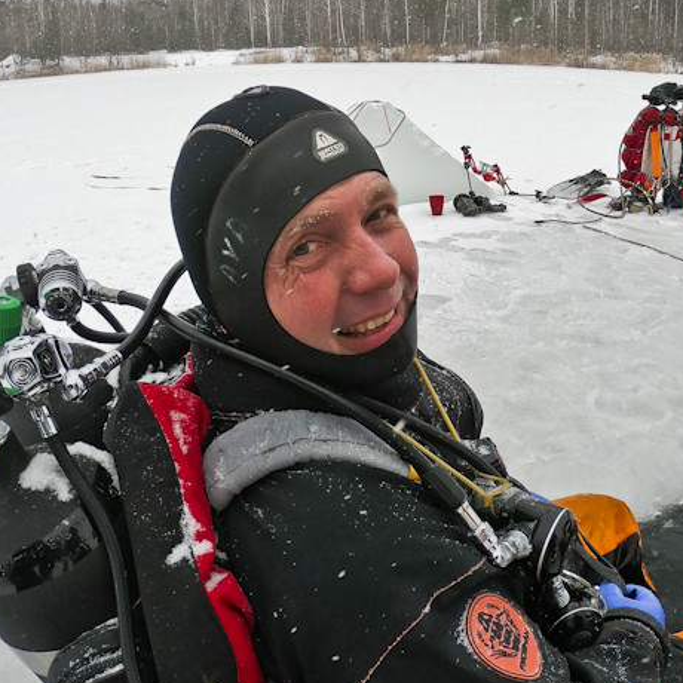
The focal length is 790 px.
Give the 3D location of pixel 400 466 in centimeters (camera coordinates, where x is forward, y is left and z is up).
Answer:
(130, -10, -21)

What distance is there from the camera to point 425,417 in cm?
166

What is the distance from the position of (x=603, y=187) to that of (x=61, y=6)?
63555mm

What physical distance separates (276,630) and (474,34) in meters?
49.3

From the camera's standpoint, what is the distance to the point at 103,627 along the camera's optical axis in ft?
4.20

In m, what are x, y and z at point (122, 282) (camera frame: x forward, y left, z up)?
(5.14, 1.37, 0.37)

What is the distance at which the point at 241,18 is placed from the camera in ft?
166

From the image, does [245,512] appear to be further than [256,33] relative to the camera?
No

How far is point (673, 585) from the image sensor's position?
233 centimetres

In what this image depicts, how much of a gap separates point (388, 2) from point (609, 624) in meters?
47.8

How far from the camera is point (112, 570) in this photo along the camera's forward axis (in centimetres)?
126

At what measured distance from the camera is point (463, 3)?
46.6 m

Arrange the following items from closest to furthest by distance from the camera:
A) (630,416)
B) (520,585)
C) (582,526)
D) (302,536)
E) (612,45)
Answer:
(302,536), (520,585), (582,526), (630,416), (612,45)

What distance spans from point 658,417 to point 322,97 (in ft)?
46.5

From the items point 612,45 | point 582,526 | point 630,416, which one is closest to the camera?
point 582,526

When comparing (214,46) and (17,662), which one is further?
(214,46)

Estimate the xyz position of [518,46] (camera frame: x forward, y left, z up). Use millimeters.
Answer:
(41653, -9599, 15933)

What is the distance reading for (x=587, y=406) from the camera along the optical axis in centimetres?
342

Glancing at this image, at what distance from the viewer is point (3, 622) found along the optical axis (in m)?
1.31

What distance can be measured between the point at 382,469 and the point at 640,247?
4.90 meters

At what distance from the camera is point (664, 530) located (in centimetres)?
259

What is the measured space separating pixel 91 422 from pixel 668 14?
5326cm

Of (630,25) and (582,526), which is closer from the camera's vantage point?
(582,526)
